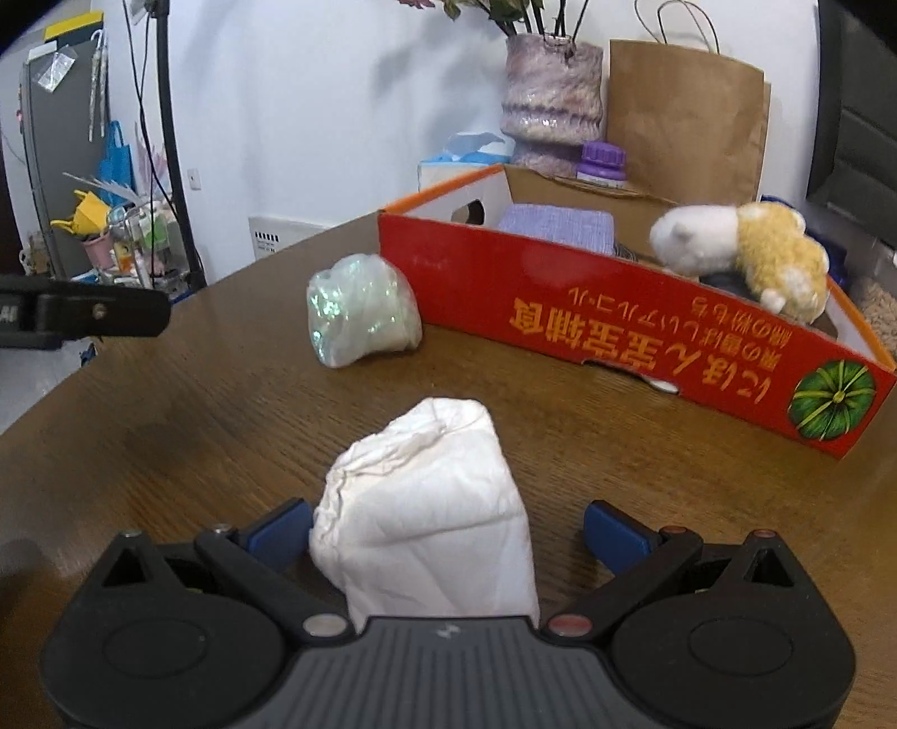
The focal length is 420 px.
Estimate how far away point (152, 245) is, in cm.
111.9
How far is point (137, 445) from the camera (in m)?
0.180
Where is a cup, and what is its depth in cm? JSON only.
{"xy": [361, 315], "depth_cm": 20.4}
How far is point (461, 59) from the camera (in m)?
0.511
